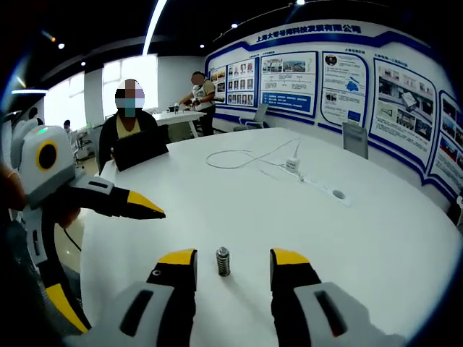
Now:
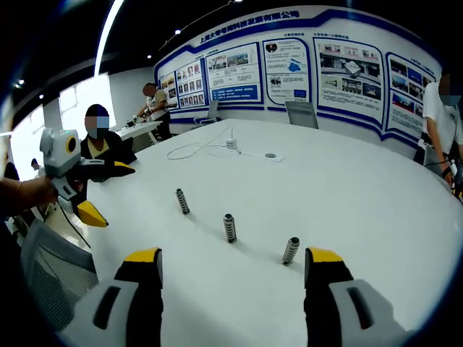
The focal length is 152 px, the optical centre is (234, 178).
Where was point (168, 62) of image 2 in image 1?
[221, 55]
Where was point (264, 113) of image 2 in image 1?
[313, 128]
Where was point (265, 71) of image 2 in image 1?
[321, 84]
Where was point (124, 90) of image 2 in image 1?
[172, 75]
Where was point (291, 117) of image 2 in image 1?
[345, 141]
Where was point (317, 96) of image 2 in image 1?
[370, 123]
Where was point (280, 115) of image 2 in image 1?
[329, 134]
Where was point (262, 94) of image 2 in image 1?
[315, 108]
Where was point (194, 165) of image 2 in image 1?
[244, 186]
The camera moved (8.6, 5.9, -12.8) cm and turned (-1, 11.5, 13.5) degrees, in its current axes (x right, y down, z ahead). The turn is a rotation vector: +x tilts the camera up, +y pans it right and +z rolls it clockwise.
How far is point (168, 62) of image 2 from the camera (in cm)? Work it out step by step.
In image 1: (221, 55)
Lens distortion: too large to triangulate
Depth by eye ≈ 298.7 cm
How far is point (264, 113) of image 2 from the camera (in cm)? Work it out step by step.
In image 1: (313, 128)
Lens distortion: too large to triangulate
Depth by eye ≈ 226.5 cm
